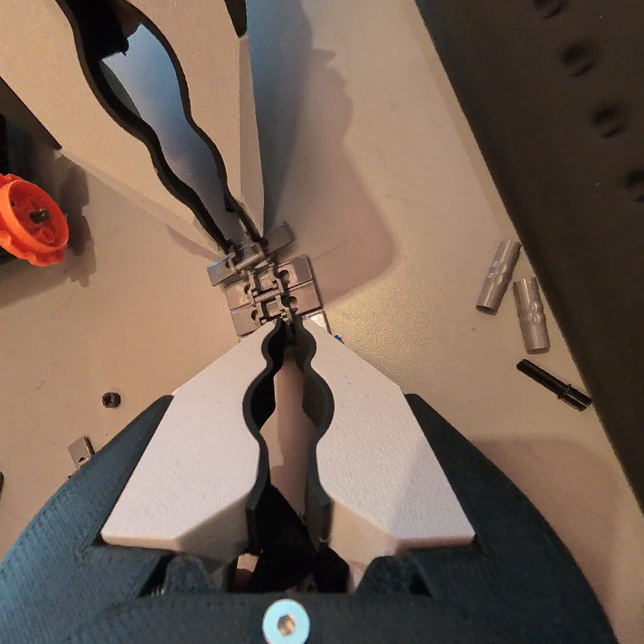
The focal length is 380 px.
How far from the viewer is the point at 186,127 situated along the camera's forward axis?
184 millimetres

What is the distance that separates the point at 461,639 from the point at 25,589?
2.43 inches

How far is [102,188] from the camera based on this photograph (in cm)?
19.0

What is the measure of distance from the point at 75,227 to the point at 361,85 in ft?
0.50

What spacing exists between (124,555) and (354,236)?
0.437 feet

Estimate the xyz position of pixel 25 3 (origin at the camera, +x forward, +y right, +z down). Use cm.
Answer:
(9.6, -7.4, -7.7)

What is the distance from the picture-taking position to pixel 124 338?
17.4 cm

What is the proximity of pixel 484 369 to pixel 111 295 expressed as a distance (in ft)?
0.55

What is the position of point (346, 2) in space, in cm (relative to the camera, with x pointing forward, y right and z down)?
(17.6, 0.8, -13.1)

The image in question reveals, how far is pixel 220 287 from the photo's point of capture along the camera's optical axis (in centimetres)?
16.8

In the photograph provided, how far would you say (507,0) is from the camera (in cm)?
14.1

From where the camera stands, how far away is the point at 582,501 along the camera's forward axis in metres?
0.13

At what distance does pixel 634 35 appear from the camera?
13.0 centimetres

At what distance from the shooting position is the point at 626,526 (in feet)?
0.41

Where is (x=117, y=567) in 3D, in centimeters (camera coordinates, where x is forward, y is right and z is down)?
(5.3, -3.2, 3.9)

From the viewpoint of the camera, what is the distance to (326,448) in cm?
7.8
